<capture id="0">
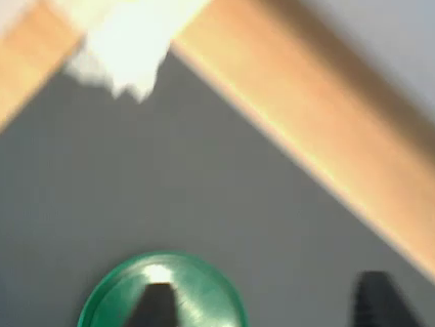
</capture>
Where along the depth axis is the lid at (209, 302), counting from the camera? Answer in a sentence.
In this image, the depth of the lid at (209, 302) is roughly 32.2 cm.
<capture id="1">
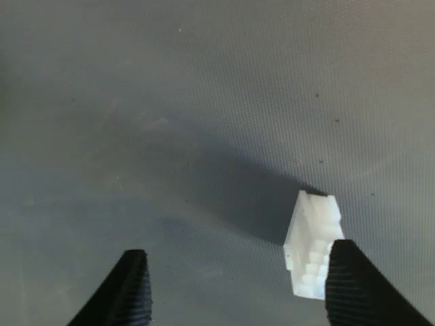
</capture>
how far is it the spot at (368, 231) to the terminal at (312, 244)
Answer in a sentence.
Taking depth into account, the spot at (368, 231) and the terminal at (312, 244) are 3.3 cm apart.
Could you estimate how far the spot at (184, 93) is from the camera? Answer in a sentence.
From the viewpoint of this photo, the spot at (184, 93) is 12.7 cm away.
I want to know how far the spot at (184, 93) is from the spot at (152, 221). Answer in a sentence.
The spot at (184, 93) and the spot at (152, 221) are 4.9 cm apart.
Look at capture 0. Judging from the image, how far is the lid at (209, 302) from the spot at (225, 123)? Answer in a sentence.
The straight-line distance between the lid at (209, 302) and the spot at (225, 123) is 9.4 cm.
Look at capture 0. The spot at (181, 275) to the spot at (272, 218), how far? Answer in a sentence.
The spot at (181, 275) and the spot at (272, 218) are 5.7 cm apart.
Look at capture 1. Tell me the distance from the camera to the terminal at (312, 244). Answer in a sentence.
Seen from the camera, the terminal at (312, 244) lies at a depth of 12.1 cm.
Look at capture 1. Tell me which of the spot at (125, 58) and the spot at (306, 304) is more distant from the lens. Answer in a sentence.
For the spot at (125, 58) versus the spot at (306, 304), the deeper object is the spot at (306, 304).
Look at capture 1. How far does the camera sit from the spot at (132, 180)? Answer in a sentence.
The estimated depth of the spot at (132, 180) from the camera is 14.1 cm.
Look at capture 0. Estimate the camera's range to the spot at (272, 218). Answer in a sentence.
The z-distance from the camera to the spot at (272, 218) is 33.4 cm.
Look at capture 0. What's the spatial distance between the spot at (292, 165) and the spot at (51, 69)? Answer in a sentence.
A straight line from the spot at (292, 165) to the spot at (51, 69) would be 13.7 cm long.
